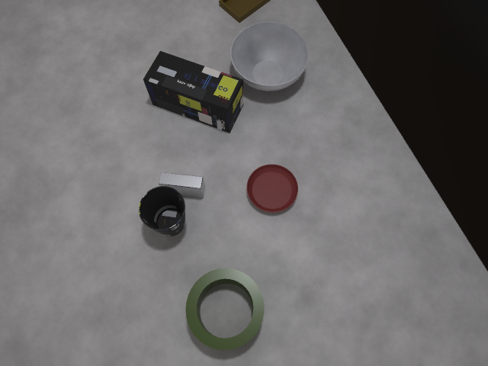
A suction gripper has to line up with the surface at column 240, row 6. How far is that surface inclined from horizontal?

About 0 degrees

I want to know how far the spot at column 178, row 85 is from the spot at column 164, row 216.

About 20.6 cm

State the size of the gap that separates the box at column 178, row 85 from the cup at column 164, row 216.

About 14.7 cm

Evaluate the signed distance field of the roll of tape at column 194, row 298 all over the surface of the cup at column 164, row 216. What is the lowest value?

About 7.6 cm

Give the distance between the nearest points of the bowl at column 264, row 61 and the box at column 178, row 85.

About 1.3 cm

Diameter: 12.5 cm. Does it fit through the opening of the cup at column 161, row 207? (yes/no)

No

